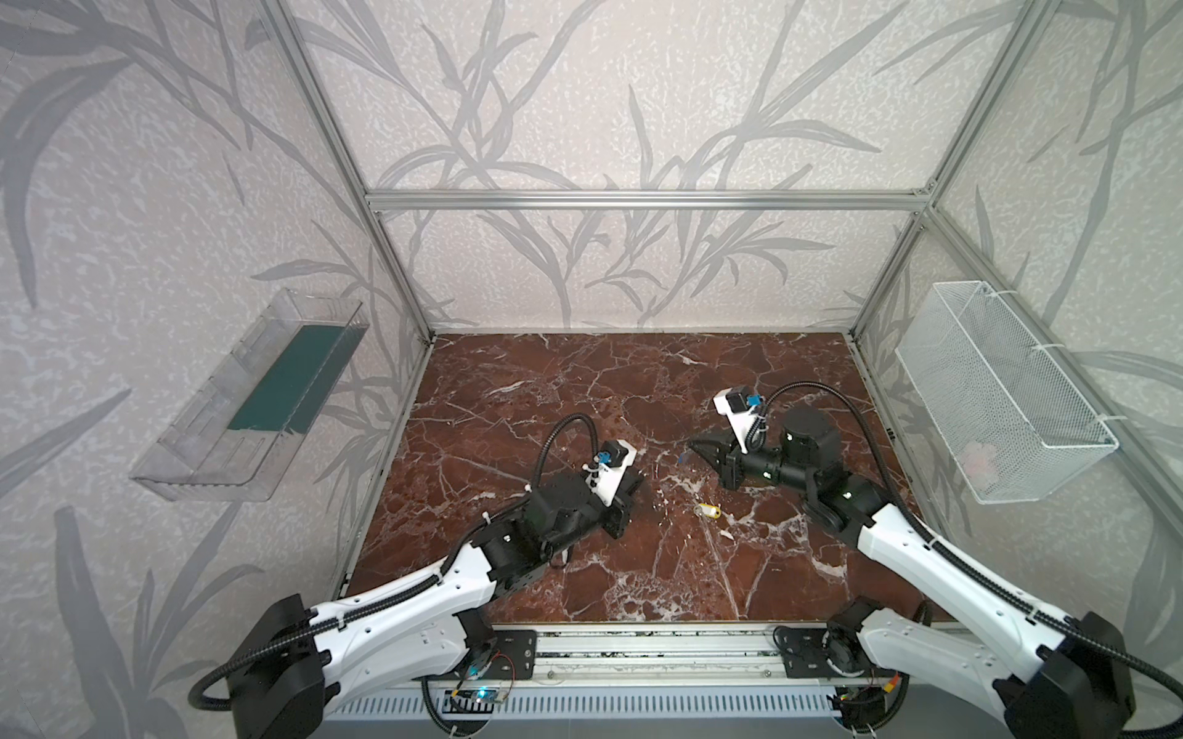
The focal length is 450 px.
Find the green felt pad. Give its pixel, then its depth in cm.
(296, 385), 64.5 cm
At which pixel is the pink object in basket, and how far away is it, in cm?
(977, 457), 75.8 cm
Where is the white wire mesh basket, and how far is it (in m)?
(1025, 443), 0.621 m
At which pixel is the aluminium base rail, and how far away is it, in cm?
(729, 652), 77.0 cm
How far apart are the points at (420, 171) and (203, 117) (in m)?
0.358
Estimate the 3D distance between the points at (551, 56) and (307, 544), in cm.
97.0
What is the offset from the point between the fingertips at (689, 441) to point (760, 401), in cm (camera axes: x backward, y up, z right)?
10.6, 7.3, 8.5
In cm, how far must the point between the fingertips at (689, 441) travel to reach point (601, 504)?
18.1
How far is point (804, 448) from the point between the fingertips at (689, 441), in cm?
20.4
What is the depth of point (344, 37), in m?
0.752
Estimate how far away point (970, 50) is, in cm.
78.0
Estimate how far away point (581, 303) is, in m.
1.217
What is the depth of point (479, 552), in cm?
55.6
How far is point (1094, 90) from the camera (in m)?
0.659
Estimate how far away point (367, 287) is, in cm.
101.0
